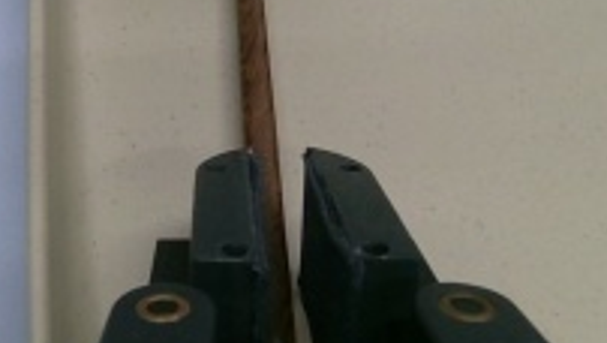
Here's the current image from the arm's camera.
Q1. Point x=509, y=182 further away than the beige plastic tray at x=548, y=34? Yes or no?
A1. no

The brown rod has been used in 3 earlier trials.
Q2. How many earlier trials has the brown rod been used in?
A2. 3 trials

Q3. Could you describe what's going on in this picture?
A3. A dark two-fingered gripper reaches in from the bottom of the view over a pale, lightly speckled surface. A thin brown rod runs from the top of the view down between its fingers. A raised edge runs along the left, with a bluish area beyond it.

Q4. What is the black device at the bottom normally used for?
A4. It is a gripper, used for grasping and holding objects.

